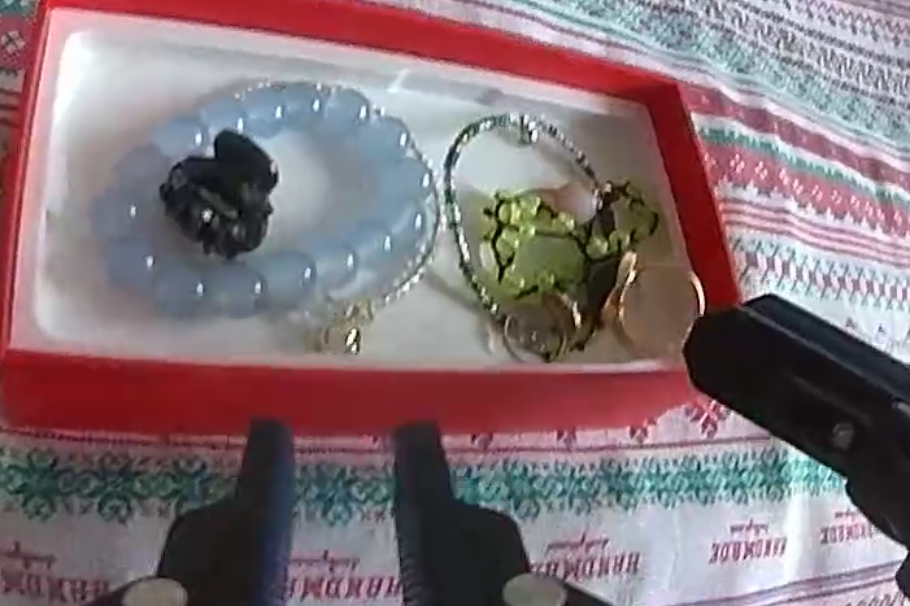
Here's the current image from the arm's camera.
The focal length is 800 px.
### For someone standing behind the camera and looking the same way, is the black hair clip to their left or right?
Left.

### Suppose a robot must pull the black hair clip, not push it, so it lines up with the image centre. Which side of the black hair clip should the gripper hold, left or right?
Right.

